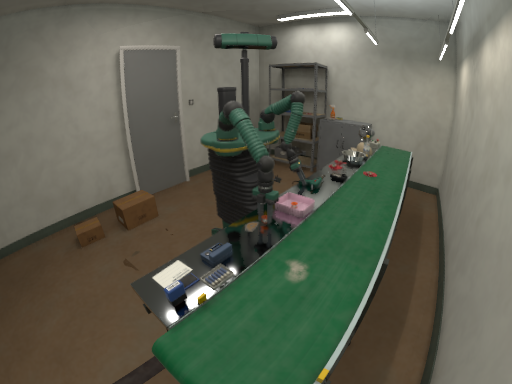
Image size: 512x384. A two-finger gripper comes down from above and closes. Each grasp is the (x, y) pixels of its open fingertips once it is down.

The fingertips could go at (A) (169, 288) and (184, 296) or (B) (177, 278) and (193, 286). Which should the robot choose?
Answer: A

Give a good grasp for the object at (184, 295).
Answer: [[163, 296], [187, 288]]

